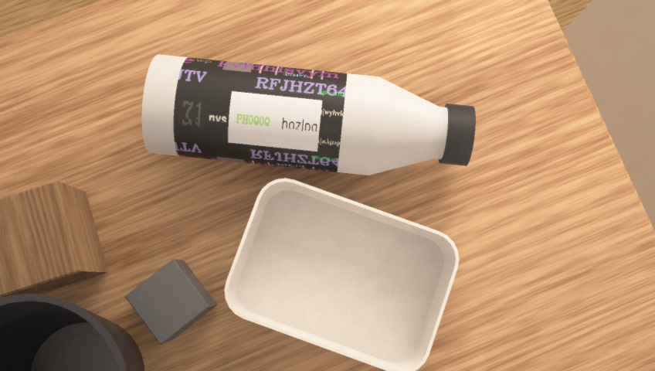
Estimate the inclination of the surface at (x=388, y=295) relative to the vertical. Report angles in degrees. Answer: 90 degrees
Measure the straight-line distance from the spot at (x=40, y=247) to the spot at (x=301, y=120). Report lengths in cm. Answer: 13 cm
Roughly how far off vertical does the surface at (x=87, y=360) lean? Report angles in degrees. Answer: 90 degrees
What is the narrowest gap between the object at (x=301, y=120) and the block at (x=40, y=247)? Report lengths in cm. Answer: 4 cm
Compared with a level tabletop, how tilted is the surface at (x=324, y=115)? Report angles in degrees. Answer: 7 degrees
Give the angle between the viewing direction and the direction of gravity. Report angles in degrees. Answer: 7 degrees
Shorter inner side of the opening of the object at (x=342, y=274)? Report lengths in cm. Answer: 7 cm
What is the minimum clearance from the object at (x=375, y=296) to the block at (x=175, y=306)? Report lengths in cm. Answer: 1 cm
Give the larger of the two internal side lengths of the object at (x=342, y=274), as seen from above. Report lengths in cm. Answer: 10 cm
